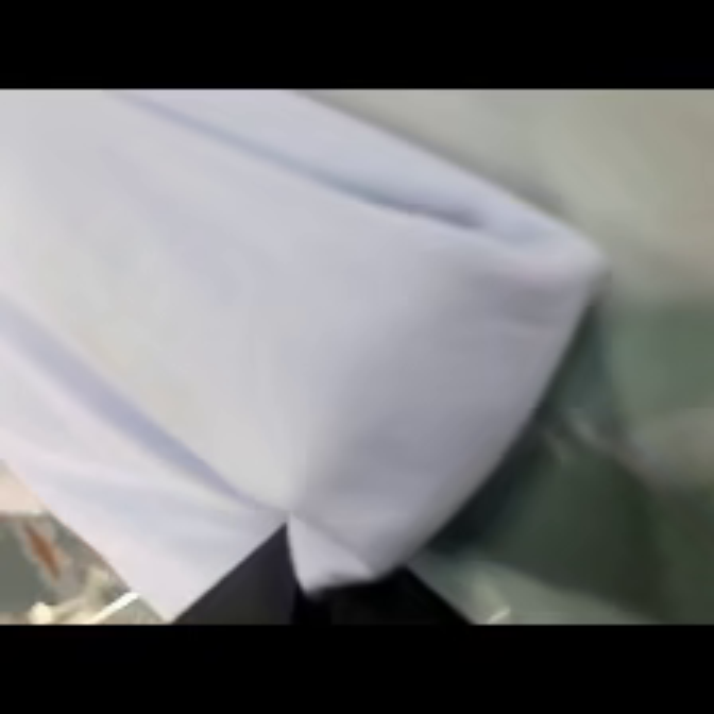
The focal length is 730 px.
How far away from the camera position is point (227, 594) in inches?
5.50
